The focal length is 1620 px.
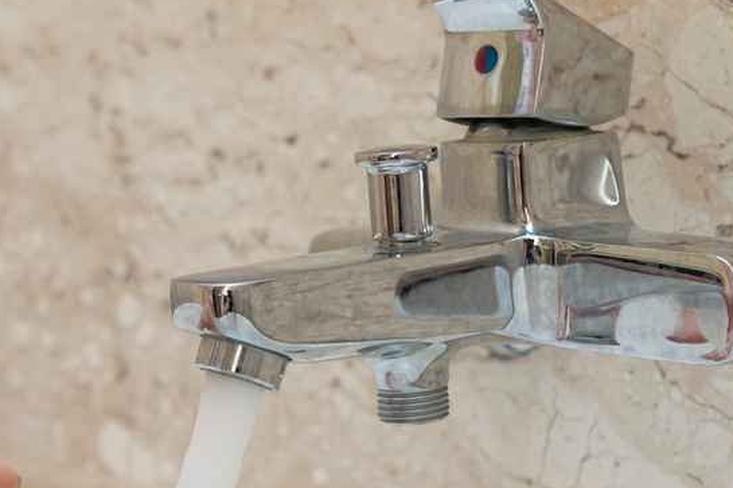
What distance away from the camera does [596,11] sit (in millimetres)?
707

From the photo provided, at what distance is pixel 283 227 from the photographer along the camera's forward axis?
0.84 meters

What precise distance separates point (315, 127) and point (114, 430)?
245mm

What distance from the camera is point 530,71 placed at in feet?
2.00

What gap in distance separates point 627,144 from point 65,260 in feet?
1.27

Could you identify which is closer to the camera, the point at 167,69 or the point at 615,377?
the point at 615,377

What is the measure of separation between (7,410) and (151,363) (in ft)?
0.44

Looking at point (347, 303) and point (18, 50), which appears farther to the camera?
point (18, 50)

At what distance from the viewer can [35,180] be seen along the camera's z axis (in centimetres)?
97

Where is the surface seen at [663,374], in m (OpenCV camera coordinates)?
(0.13, 0.06, 0.70)

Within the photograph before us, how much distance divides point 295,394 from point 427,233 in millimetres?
258

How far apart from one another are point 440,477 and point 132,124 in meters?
0.27

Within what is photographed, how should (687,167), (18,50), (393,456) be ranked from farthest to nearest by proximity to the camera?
(18,50) > (393,456) > (687,167)

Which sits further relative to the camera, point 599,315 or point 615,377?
point 615,377

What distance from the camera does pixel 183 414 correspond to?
0.91 metres

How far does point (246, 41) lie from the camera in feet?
2.77

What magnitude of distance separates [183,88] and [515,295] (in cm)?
33

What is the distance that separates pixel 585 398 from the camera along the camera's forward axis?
729 mm

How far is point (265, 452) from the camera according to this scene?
2.85 feet

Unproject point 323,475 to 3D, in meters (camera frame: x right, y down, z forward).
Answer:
(-0.02, 0.12, 0.85)

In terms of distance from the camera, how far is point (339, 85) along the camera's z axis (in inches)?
31.6

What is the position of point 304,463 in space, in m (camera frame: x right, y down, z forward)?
(-0.03, 0.12, 0.85)

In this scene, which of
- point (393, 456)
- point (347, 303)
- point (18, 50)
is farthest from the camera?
point (18, 50)
